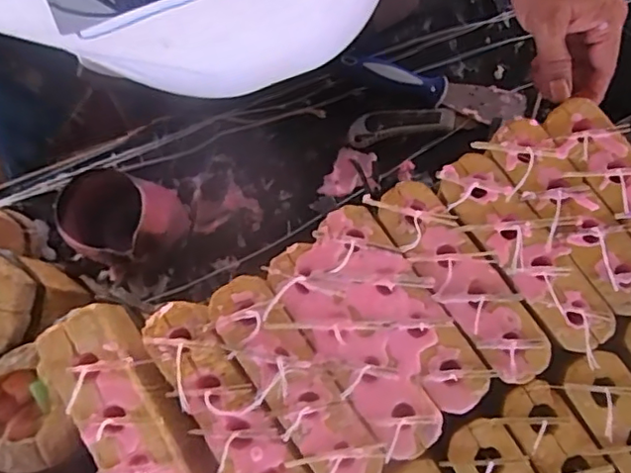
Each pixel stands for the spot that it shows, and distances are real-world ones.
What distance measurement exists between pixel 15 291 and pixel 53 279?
6.7 centimetres

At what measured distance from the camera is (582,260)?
0.40 m

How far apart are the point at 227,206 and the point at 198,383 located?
0.27m

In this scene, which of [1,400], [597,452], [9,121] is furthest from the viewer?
[9,121]

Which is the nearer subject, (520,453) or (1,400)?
(520,453)

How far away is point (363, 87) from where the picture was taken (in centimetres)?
65.7

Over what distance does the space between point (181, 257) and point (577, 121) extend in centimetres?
42.1

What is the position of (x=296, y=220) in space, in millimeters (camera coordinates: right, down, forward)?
(-17, -18, 649)

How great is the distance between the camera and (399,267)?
415mm

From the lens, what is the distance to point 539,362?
1.287 feet

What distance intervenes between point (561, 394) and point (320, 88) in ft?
1.39

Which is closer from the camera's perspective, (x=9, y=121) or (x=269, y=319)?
(x=269, y=319)

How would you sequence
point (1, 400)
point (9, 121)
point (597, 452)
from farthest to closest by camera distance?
point (9, 121) > point (1, 400) > point (597, 452)

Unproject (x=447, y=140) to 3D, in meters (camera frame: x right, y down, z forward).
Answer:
(0.147, -0.107, 0.636)

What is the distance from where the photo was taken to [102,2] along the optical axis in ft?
1.01

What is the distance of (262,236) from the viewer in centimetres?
64.3

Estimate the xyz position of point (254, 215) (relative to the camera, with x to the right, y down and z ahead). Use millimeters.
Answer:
(-61, -23, 645)

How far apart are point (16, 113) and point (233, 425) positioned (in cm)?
89.5

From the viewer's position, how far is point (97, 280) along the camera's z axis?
658 mm

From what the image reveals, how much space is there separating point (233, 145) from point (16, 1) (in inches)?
14.57

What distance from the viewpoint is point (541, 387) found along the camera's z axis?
389mm

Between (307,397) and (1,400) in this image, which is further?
(1,400)

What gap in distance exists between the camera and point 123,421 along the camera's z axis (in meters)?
0.42
